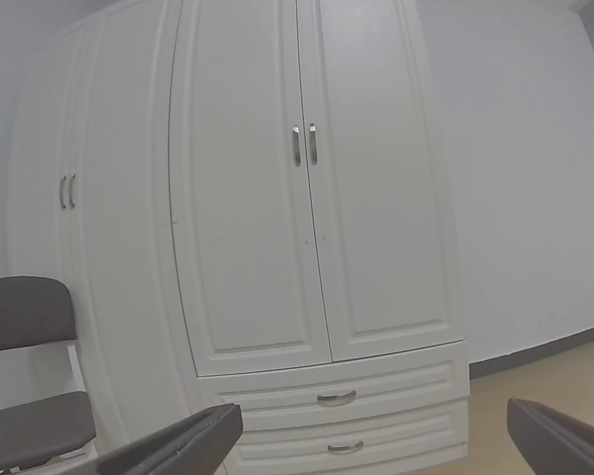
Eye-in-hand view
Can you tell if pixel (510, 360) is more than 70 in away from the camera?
no
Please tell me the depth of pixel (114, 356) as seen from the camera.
82.7 cm
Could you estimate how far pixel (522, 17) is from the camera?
123.3 cm
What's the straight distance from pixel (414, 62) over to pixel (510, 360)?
148.4 cm
